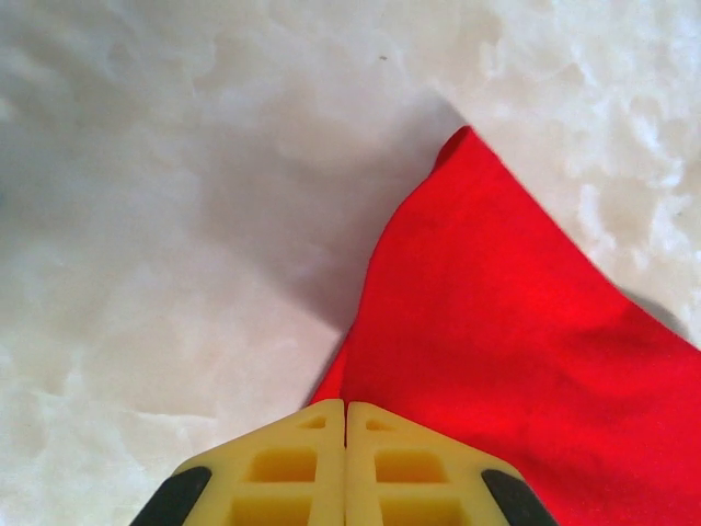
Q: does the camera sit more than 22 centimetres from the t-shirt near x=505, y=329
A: No
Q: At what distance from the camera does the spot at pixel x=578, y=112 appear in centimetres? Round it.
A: Approx. 19 centimetres
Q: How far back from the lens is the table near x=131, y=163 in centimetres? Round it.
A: Approx. 13 centimetres
